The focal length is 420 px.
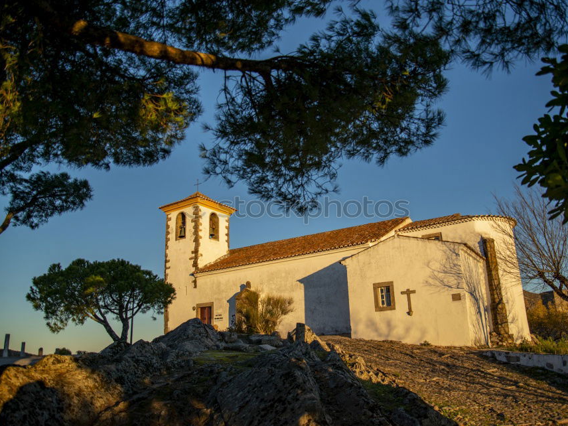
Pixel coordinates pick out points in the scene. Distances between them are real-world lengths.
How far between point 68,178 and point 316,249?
12.3 m

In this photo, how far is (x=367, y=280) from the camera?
1790 cm

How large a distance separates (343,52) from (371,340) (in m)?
12.8

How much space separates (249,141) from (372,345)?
10184mm

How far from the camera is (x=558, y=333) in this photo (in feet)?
77.6

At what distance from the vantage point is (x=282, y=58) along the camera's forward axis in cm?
589

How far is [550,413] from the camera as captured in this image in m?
6.39

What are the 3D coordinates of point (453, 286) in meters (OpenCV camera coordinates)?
(6.62, 2.89, 16.09)

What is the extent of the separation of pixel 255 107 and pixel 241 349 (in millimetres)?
4896

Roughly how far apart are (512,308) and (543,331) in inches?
328

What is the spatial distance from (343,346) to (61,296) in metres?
13.0

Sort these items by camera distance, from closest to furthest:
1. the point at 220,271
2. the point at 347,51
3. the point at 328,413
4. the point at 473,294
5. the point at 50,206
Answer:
the point at 328,413, the point at 347,51, the point at 50,206, the point at 473,294, the point at 220,271

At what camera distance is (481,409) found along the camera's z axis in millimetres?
6445

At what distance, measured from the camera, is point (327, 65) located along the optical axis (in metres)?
5.91

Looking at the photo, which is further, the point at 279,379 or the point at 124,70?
the point at 124,70

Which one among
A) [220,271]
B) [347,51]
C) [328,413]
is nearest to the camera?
[328,413]

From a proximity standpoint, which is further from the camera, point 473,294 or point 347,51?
point 473,294

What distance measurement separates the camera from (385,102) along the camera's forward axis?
6.29 metres

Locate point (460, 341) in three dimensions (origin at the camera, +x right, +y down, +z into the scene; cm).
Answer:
(656, 477, 1532)

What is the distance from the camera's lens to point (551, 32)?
5297 millimetres

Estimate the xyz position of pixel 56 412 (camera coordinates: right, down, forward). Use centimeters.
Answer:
(-184, 162, 345)

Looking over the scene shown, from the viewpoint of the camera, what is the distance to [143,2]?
6.25 m
